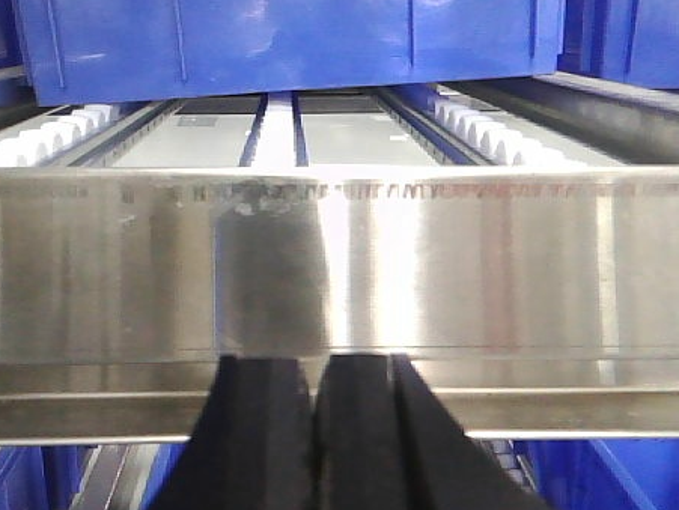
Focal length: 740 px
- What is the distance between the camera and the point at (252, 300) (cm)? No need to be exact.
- 25 cm.
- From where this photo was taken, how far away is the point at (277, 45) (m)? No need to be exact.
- 0.60 m.
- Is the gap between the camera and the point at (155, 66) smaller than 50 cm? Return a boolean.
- False
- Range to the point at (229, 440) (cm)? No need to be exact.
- 9 cm.
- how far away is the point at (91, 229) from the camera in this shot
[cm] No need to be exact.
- 24 cm.
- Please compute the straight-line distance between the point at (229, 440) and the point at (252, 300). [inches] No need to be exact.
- 6 in.
